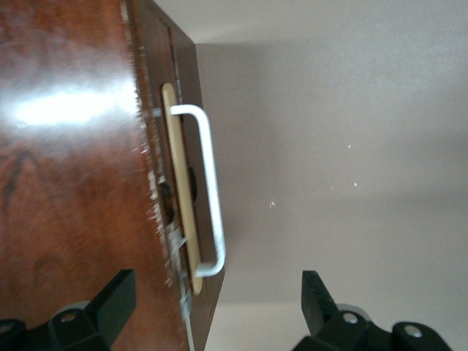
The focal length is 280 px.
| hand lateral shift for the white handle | 2 cm left |
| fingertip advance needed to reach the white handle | 11 cm |
